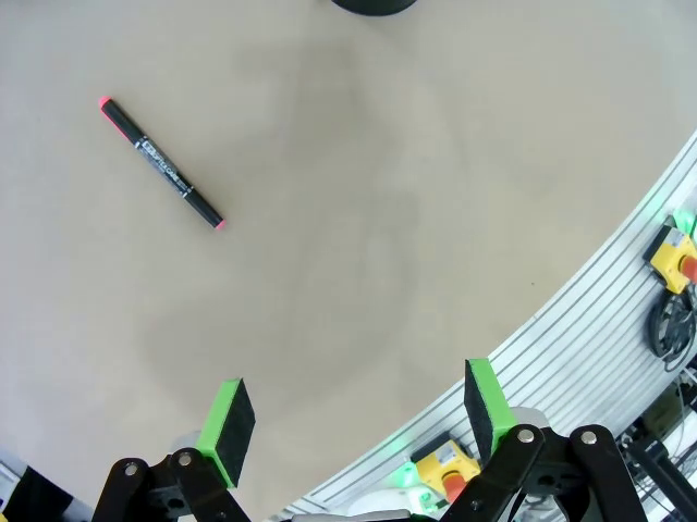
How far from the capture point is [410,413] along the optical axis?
37.8 centimetres

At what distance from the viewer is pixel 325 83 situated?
0.256m

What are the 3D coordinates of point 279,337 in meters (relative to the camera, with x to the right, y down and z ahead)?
(-0.062, 0.057, 0.325)

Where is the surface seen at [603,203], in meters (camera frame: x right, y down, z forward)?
(0.239, -0.063, 0.320)

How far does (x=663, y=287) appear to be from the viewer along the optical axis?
550mm

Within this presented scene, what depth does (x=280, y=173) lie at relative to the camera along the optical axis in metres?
0.276

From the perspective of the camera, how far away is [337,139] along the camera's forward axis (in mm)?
273

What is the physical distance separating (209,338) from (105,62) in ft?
0.791

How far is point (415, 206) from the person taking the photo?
299mm

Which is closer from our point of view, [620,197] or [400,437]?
[620,197]

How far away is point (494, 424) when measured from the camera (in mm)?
101

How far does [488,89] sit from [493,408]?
251 millimetres

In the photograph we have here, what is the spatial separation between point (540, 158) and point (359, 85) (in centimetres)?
16.1

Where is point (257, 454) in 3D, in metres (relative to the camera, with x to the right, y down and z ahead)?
(-0.100, 0.192, 0.374)

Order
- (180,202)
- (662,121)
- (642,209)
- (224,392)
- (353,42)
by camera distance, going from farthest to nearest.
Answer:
(642,209), (662,121), (180,202), (353,42), (224,392)

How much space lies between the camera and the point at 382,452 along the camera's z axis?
0.582m

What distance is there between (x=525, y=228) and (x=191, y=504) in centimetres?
31.9

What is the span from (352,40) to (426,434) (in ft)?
1.795

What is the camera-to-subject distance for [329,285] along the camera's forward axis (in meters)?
0.314

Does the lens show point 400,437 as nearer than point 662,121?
No

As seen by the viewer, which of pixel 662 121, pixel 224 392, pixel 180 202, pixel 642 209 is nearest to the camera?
pixel 224 392

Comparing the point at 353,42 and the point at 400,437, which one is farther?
the point at 400,437

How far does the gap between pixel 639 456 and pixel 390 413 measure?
47.9cm
